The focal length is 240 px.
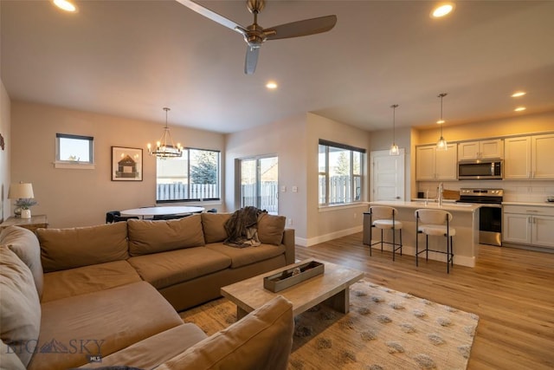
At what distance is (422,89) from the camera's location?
3717mm

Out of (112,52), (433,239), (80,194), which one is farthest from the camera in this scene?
(80,194)

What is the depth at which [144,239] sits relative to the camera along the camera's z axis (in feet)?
8.79

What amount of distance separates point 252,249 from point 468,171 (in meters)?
5.34

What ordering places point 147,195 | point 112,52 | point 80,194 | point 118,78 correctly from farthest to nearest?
point 147,195 → point 80,194 → point 118,78 → point 112,52

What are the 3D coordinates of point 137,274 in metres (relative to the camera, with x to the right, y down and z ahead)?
(-1.25, 0.80, 2.19)

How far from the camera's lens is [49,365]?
1.08m

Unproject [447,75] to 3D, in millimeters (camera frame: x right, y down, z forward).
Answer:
(2243, -1438, 3221)

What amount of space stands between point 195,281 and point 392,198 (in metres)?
5.47

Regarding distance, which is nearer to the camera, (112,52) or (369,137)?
(112,52)

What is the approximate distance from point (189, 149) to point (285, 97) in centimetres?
340

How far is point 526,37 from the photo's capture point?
239 centimetres

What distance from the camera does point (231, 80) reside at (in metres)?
3.36

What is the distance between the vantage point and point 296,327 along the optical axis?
2.15m

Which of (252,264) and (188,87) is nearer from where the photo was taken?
(252,264)

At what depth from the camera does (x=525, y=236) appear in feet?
15.1

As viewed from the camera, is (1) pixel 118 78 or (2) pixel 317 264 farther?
(1) pixel 118 78

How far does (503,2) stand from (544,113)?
4.54 metres

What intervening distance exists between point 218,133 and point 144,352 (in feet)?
20.4

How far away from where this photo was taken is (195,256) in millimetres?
2627

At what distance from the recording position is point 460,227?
3.78 metres

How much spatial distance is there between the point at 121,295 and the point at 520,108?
6.78 metres

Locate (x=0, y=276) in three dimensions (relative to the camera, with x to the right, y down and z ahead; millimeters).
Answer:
(-1302, 432, 1149)
